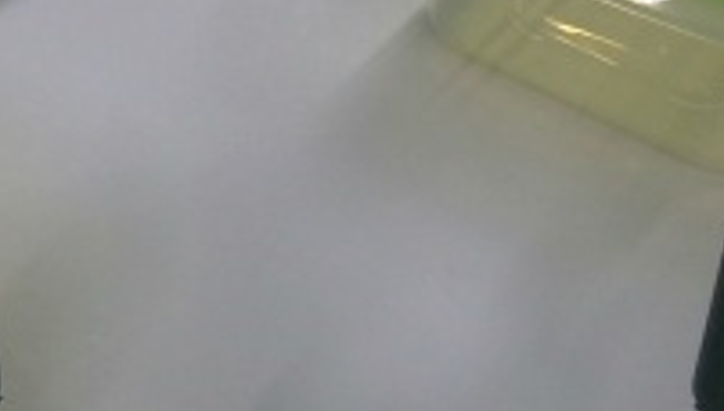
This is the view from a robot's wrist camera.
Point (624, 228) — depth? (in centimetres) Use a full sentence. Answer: The distance from the camera to point (624, 228) is 16.0 centimetres.
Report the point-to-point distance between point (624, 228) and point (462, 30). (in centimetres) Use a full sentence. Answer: Measured in 3D, the distance from point (624, 228) to point (462, 30) is 6.3 centimetres.
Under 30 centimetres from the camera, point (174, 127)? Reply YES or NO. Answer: YES
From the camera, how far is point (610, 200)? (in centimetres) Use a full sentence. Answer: Along the camera's viewing axis, point (610, 200) is 16.4 centimetres out.
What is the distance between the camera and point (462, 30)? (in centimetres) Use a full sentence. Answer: Point (462, 30) lies at roughly 19.3 centimetres from the camera.
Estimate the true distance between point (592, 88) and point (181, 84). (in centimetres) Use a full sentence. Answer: The distance separating point (592, 88) and point (181, 84) is roughly 9.4 centimetres.
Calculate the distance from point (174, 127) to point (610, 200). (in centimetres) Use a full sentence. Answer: The straight-line distance between point (174, 127) and point (610, 200) is 9.5 centimetres.
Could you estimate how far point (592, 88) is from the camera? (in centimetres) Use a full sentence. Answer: Looking through the camera, point (592, 88) is about 18.2 centimetres away.
